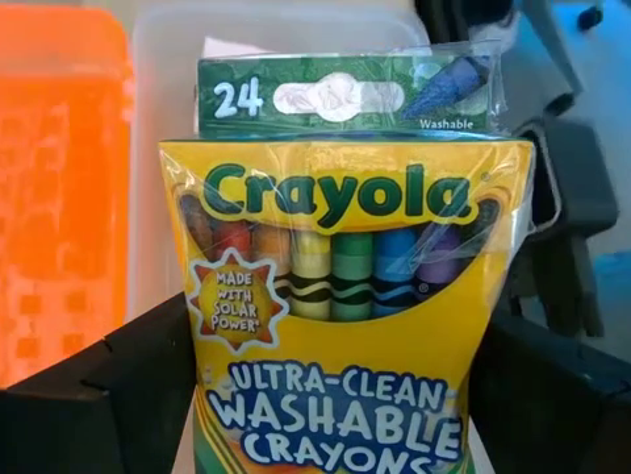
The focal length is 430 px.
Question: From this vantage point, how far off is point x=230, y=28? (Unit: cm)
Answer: Roughly 23.5 cm.

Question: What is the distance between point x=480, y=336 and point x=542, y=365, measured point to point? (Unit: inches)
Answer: My estimate is 0.5 in.

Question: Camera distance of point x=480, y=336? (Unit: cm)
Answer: 8.3 cm, roughly.

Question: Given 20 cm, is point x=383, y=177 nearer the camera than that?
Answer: yep

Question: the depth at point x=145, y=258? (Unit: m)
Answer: That's 0.180 m.

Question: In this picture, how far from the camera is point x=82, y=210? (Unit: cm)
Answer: Maybe 18.1 cm.

